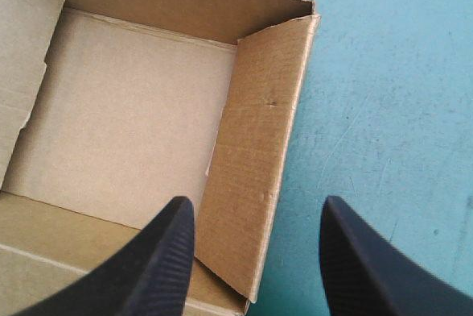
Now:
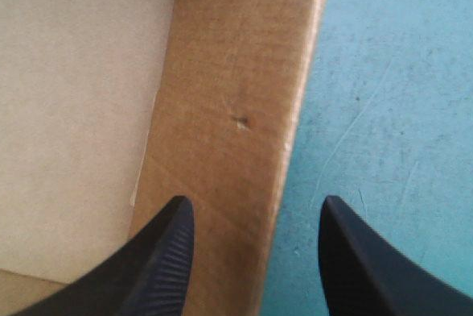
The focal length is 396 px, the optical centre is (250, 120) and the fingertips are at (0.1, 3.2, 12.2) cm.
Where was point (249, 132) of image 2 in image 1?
[276, 107]
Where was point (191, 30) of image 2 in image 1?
[245, 68]
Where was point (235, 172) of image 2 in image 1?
[269, 127]
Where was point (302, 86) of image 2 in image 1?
[300, 80]
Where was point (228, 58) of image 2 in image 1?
[266, 76]
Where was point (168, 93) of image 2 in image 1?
[231, 105]
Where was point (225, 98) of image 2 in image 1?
[263, 96]
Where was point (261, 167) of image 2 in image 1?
[281, 119]
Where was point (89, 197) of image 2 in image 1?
[176, 177]
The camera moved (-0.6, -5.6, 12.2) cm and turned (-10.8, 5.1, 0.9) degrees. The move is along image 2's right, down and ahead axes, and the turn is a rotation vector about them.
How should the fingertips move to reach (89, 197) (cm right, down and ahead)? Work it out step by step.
In image 1: (176, 177)
Lens distortion: small
Corrected for the turn = (176, 177) rotated by (10.8, -5.1, -0.9) degrees = (140, 104)
Shift in y = 104 - 197 = -93 px
Pixels from centre = 104 - 120 = -16 px
Depth = (focal length · move down - pixels from centre · move ahead) / shift = (396 · (-5.6) - (-16) · 12.2) / (-93) = (-2217.6 - (-195.2)) / (-93) = -2022.4 / (-93) = 21.7 cm
Right of the camera = (x - centre x) · depth / focal length = (89 - 250) · 21.7 / 396 = -8.8 cm
Down from the camera = (y - centre y) · depth / focal length = (197 - 120) · 21.7 / 396 = 4.2 cm
From the fingertips = (right, down, depth) - fingertips = (-8.8, 4.2, 21.7) - (0.1, 3.2, 12.2) = (-8.9, 1.0, 9.5) cm
Between the fingers? no
